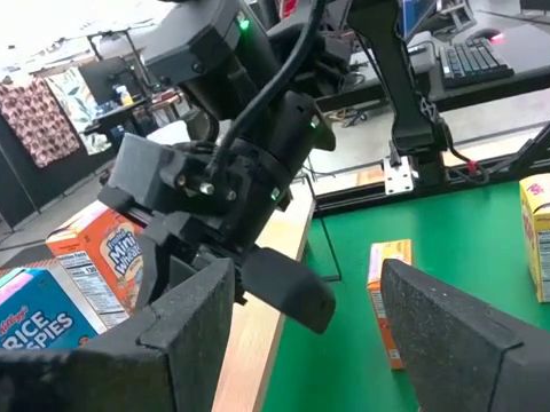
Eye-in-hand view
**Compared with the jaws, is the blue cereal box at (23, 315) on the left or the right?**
left

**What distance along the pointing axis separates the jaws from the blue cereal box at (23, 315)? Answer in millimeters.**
117 mm

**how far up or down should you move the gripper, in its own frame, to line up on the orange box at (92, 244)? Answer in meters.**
down by 0.089 m

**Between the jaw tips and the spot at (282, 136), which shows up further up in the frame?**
the spot at (282, 136)

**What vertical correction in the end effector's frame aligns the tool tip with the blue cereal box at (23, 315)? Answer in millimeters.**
down by 100 mm

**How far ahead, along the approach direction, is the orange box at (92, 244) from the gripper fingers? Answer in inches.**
8.2 in

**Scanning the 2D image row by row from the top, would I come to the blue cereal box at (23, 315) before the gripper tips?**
no

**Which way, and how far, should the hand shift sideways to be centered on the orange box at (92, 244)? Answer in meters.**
left by 0.177 m

